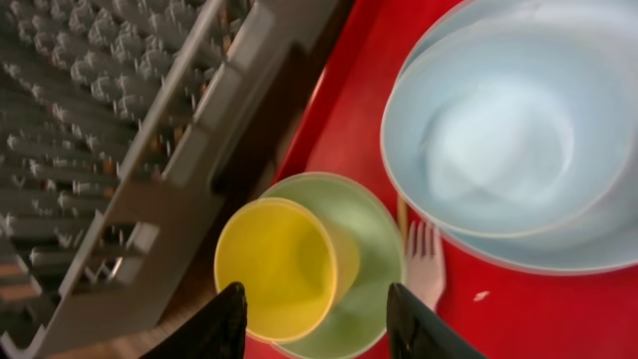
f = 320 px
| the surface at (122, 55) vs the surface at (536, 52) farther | the surface at (122, 55) |
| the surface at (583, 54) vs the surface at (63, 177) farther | the surface at (63, 177) |
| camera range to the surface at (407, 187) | 21.9 centimeters |
